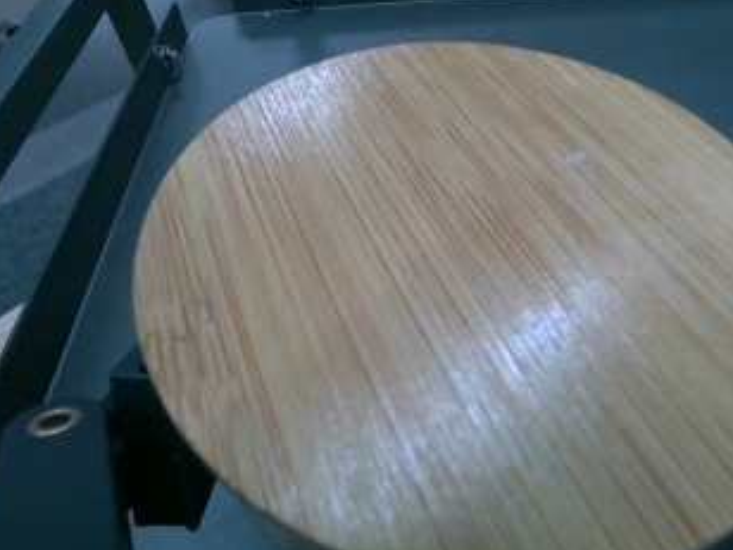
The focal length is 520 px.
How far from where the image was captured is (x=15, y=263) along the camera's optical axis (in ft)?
4.051

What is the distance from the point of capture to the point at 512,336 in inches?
2.54

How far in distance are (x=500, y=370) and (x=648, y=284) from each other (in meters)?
0.024

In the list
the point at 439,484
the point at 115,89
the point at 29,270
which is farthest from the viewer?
the point at 115,89

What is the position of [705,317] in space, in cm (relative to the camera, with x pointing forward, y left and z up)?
(6.5, -4.3, -0.5)

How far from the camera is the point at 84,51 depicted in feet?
5.468

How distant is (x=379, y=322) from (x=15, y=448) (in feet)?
0.181

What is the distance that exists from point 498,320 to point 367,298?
0.017m

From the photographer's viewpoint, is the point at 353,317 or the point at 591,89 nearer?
the point at 353,317

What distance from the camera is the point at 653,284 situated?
0.068 meters

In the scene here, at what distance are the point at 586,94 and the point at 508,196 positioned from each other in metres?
0.029

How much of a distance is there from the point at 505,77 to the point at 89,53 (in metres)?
1.930

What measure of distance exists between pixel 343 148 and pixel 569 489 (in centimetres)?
6.0

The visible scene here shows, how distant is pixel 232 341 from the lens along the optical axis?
6.8cm

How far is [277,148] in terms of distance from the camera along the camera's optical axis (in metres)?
0.088

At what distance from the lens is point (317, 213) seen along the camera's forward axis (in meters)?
0.079

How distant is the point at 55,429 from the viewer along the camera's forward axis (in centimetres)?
7.7

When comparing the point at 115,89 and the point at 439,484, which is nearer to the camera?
the point at 439,484

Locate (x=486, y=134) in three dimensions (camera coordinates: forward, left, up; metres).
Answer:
(0.086, -0.020, 0.023)

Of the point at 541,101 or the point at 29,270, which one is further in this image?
the point at 29,270

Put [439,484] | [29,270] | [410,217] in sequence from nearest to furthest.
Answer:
[439,484] → [410,217] → [29,270]

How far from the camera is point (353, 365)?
0.064 meters

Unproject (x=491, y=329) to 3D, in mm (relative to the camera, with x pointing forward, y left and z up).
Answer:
(65, -16, -7)
